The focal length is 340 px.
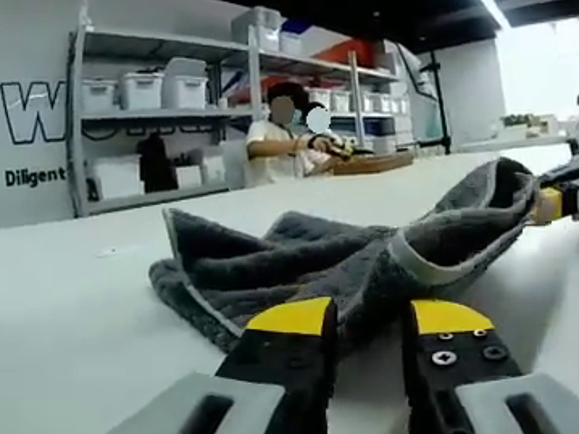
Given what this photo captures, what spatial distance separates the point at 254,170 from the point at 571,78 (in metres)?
5.040

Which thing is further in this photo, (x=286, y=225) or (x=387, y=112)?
(x=387, y=112)

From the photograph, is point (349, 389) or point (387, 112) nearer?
point (349, 389)

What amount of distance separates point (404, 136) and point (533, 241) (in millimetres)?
4773

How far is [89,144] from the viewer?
235.2 centimetres

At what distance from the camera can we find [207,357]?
21.4 centimetres

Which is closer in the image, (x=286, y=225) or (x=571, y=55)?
(x=286, y=225)

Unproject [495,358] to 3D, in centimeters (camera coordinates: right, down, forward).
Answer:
(4.7, 3.7, 6.7)

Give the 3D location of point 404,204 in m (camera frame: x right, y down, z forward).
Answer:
(0.225, -0.023, 0.650)

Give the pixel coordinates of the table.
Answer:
[20, 326]

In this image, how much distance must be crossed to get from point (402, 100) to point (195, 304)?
4897 mm

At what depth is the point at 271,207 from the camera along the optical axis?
0.844 meters

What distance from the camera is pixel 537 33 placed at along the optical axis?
3699 mm

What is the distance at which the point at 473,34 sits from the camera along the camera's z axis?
4291 mm

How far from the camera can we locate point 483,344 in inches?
2.98

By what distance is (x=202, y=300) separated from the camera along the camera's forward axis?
265 millimetres

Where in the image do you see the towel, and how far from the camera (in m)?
(326, 255), 0.302 m

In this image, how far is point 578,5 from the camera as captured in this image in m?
2.920

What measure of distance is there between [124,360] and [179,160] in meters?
2.876
